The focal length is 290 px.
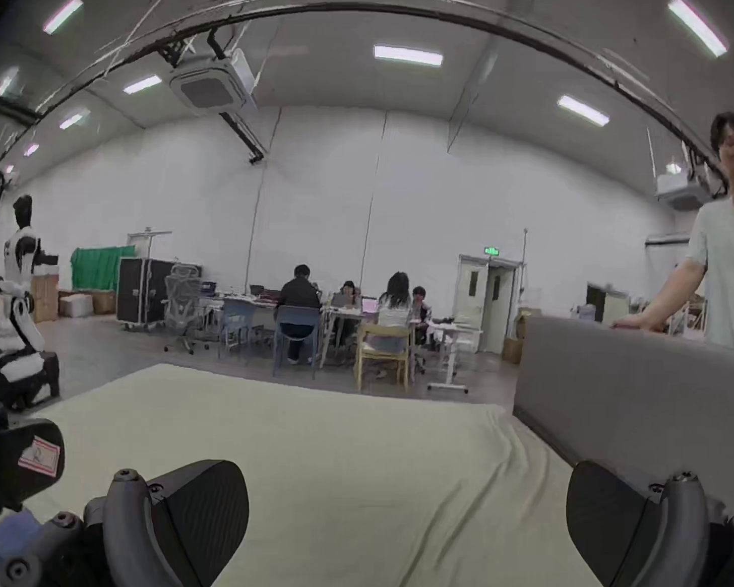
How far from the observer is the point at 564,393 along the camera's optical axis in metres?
0.862

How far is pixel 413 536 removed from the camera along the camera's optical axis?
18.00 inches

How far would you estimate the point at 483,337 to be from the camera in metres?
6.539

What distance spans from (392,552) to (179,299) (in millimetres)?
3946

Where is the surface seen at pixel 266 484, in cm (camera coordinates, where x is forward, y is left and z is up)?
(59.8, 27.5, -47.3)

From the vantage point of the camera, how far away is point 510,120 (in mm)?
5490

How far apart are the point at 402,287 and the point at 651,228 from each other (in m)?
9.587

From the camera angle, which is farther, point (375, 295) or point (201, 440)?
point (375, 295)

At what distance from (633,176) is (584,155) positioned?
1.909 m

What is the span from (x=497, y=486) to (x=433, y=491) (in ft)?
0.641

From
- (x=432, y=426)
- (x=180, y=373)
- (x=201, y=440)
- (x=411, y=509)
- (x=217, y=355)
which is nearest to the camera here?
(x=411, y=509)

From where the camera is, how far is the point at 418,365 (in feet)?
14.101

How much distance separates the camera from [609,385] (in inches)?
25.01

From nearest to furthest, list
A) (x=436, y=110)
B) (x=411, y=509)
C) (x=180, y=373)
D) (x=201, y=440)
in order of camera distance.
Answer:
(x=411, y=509)
(x=201, y=440)
(x=180, y=373)
(x=436, y=110)

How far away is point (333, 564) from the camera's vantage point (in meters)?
0.372

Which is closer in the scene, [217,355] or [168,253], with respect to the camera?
[217,355]

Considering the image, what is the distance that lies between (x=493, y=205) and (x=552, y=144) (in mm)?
2670

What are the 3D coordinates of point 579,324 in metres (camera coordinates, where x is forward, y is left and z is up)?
(0.854, -0.775, -0.095)

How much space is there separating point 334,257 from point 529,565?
6.054 metres

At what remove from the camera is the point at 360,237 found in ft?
20.167

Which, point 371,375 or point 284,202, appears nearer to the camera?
point 371,375

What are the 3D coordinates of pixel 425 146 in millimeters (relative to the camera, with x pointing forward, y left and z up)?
(6165, -1266, 3487)

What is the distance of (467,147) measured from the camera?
20.198 ft
